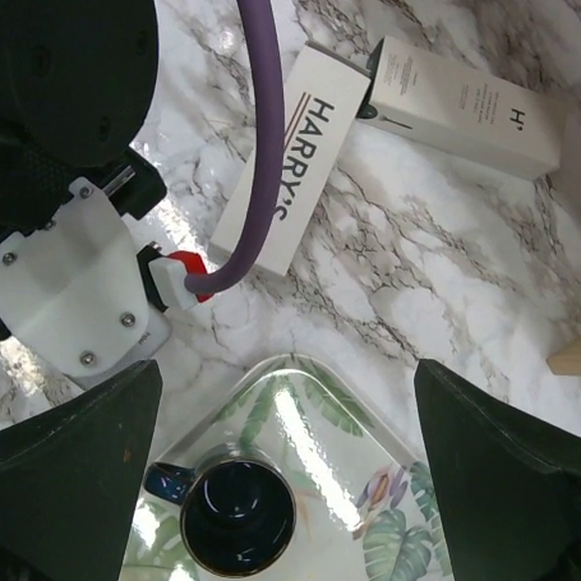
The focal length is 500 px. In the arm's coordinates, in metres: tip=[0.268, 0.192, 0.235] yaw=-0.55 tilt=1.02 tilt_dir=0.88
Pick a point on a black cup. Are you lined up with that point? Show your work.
Black cup: pixel (235, 501)
Spot straight below the gripper: (229, 374)
Gap right in the image ≈ 0.002 m
Gap up in the image ≈ -0.080 m
Image right, in the arm's axes = (cos(yaw), sin(yaw)) = (cos(-0.55), sin(-0.55)) = (0.853, -0.523)
Image up, in the arm's axes = (-sin(yaw), cos(yaw)) = (0.523, 0.853)
Move = gap right × image right + gap up × image up = 0.002 × (0.853, -0.523) + (-0.080) × (0.523, 0.853) = (-0.040, -0.069) m
New position = tip + move = (0.268, 0.192) + (-0.040, -0.069) = (0.228, 0.123) m
Distance to move = √((-0.040)² + (-0.069)²) = 0.080 m
Lined up (within 0.02 m)? 0.080 ≥ 0.02, so no
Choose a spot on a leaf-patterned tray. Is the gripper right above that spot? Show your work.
Leaf-patterned tray: pixel (369, 547)
Spot straight below the gripper: (229, 374)
Gap right in the image ≈ 0.103 m
Gap up in the image ≈ -0.127 m
Image right, in the arm's axes = (cos(yaw), sin(yaw)) = (cos(-0.55), sin(-0.55)) = (0.853, -0.523)
Image up, in the arm's axes = (-sin(yaw), cos(yaw)) = (0.523, 0.853)
Move = gap right × image right + gap up × image up = 0.103 × (0.853, -0.523) + (-0.127) × (0.523, 0.853) = (0.021, -0.162) m
New position = tip + move = (0.268, 0.192) + (0.021, -0.162) = (0.289, 0.030) m
Distance to move = √(0.021² + (-0.162)²) = 0.163 m
Lined up (within 0.02 m)? 0.163 ≥ 0.02, so no
